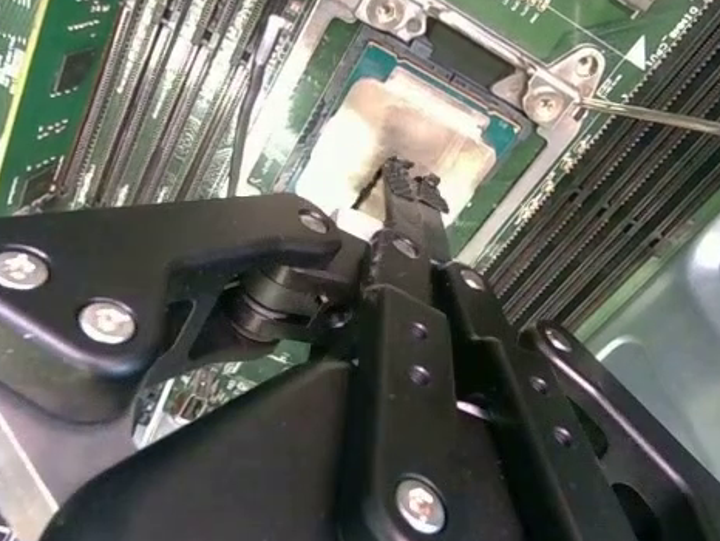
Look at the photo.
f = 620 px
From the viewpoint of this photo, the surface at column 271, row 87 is 6.1 in away.
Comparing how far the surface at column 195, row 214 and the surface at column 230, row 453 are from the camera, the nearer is the surface at column 230, row 453.
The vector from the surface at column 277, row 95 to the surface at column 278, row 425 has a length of 4.1 in.
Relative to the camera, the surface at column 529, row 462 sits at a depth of 3.2 in.
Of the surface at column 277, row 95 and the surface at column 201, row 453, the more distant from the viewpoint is the surface at column 277, row 95.
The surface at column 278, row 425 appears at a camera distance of 2.8 in.
